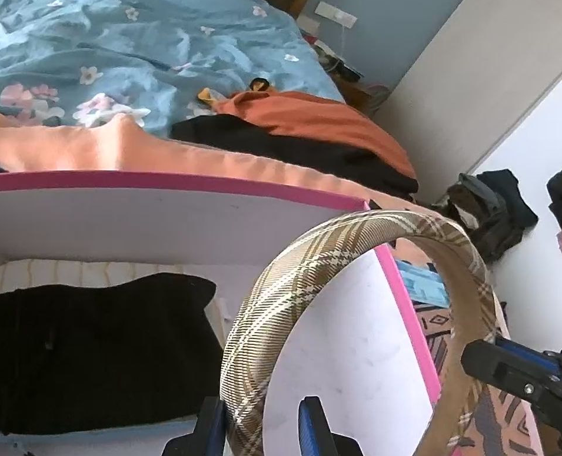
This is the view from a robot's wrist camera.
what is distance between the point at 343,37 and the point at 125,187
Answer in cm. 211.6 cm
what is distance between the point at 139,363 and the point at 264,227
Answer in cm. 14.2 cm
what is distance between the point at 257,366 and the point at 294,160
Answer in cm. 57.2 cm
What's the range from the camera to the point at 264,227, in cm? 29.0 cm
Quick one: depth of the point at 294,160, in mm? 646 mm
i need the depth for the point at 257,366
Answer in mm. 99 mm
